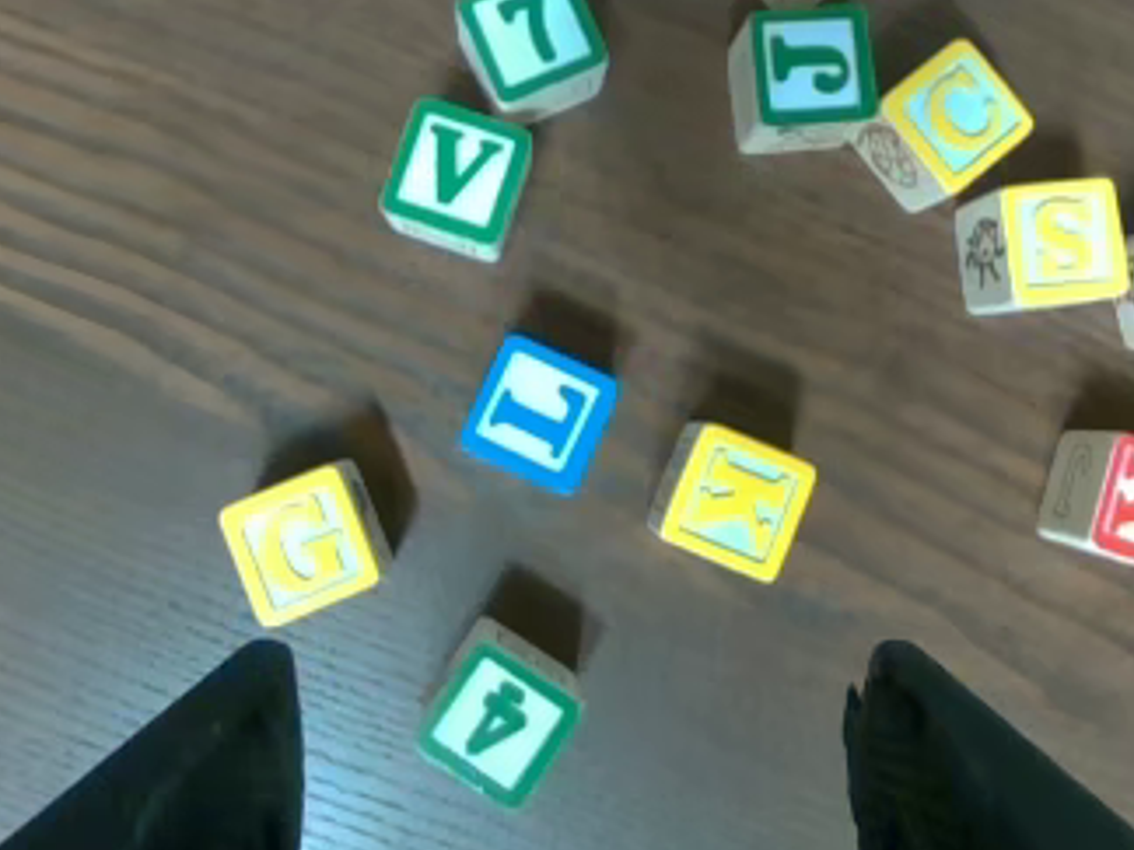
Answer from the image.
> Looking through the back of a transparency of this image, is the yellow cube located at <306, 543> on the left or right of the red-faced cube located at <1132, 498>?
right
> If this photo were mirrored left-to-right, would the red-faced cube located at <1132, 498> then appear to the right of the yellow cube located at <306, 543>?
no
